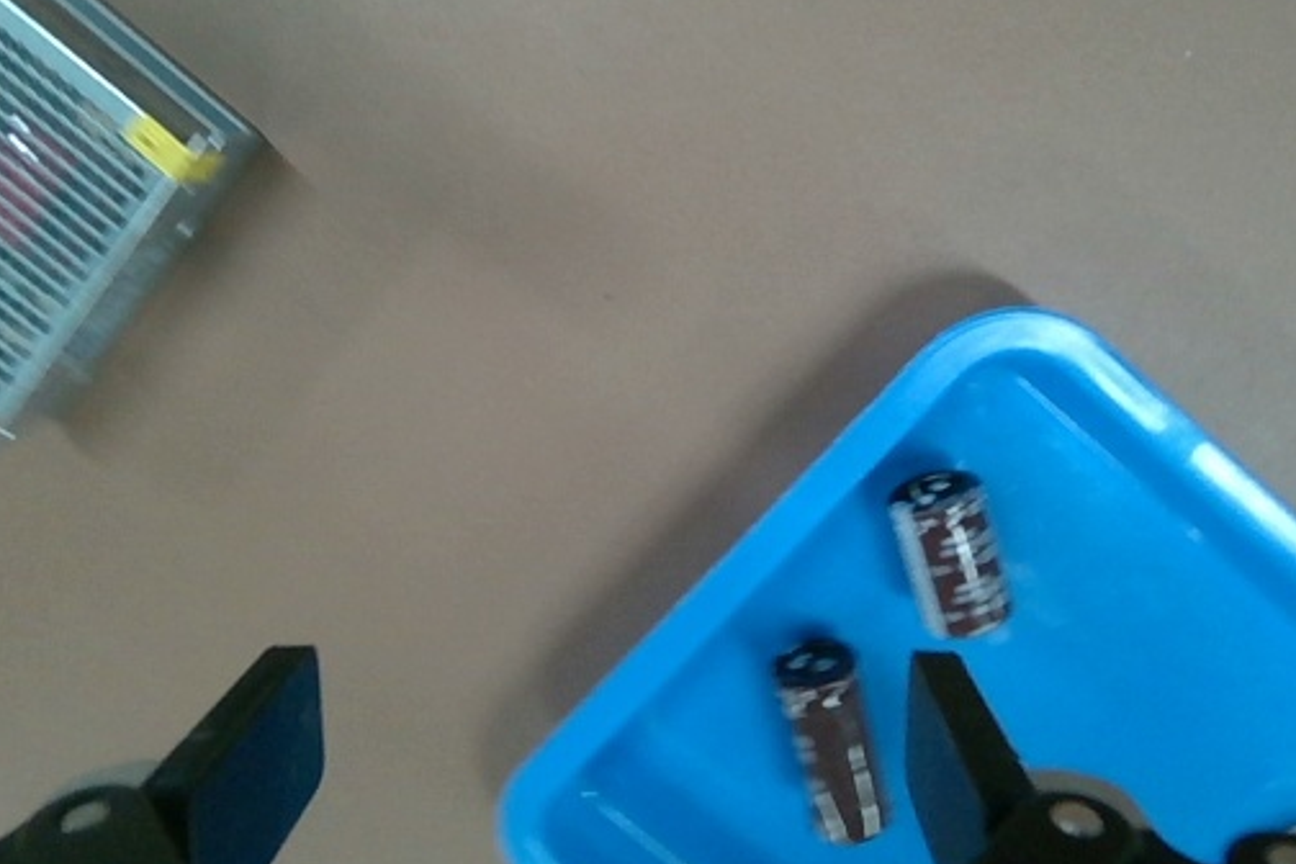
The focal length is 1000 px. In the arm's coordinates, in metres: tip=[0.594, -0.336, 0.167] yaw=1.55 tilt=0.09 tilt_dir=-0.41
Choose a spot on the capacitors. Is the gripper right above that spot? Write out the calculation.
Capacitors: at (837, 734)
Spot straight below the gripper: (664, 421)
Error right in the image ≈ 0.054 m
Error up in the image ≈ -0.099 m
Image right, in the arm's axes = (cos(yaw), sin(yaw)) = (cos(1.55), sin(1.55)) = (0.021, 1.000)
Image up, in the arm's axes = (-sin(yaw), cos(yaw)) = (-1.000, 0.021)
Move = error right * image right + error up * image up = 0.054 * (0.021, 1.000) + (-0.099) * (-1.000, 0.021) = (0.100, 0.052) m
New position = tip + move = (0.594, -0.336) + (0.100, 0.052) = (0.694, -0.284) m
Distance to move = sqrt(0.100^2 + 0.052^2) = 0.113 m
Lined up (within 0.02 m)? 0.113 >= 0.02, so no
